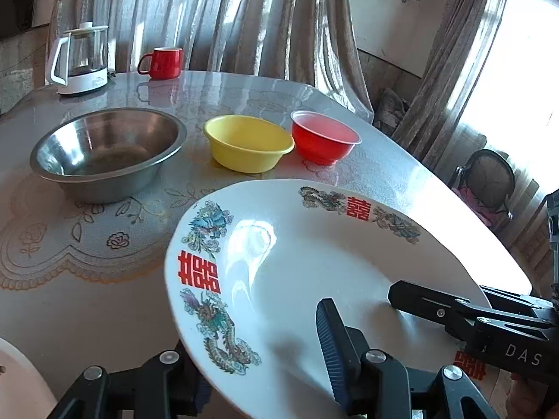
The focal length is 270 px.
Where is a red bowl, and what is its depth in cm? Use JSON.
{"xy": [324, 140], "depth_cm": 34.5}
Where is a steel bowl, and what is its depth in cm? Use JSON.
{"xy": [106, 151], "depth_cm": 25.8}
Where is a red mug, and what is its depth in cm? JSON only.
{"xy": [162, 63], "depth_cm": 54.3}
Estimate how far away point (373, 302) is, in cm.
15.9
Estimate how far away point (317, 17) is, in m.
1.33
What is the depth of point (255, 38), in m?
1.42
